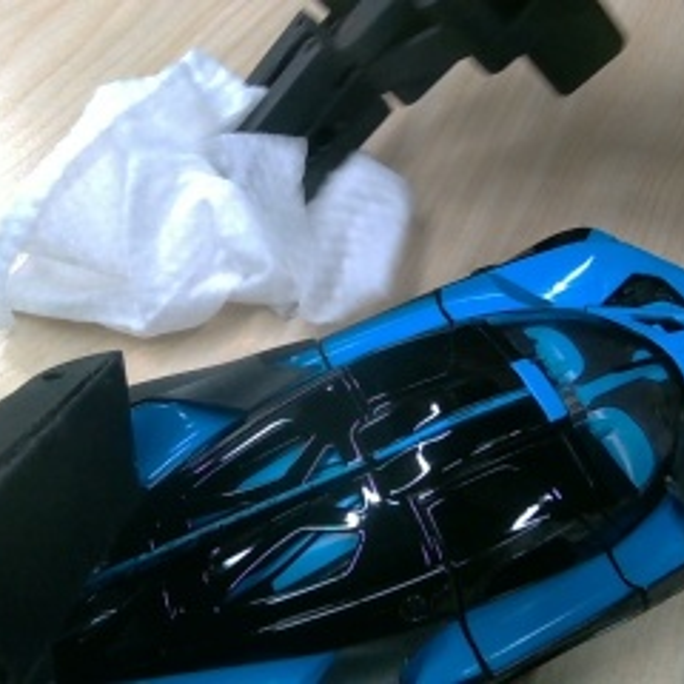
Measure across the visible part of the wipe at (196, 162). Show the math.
Real span ~ 6.1 cm
Edges: (189, 326), (202, 55)
Span in the image = sqrt((202 - 189)**2 + (326 - 55)**2) = 271 px
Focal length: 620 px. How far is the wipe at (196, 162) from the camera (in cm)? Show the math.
Depth = focal length * real span / span in the image = 620 * 6.1 / 271 = 14.0 cm
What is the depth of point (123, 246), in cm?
13.0
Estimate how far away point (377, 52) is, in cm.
12.1
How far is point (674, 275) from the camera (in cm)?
11.3
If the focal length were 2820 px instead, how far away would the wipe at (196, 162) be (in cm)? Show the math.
Depth = focal length * real span / span in the image = 2820 * 6.1 / 271 = 63.5 cm
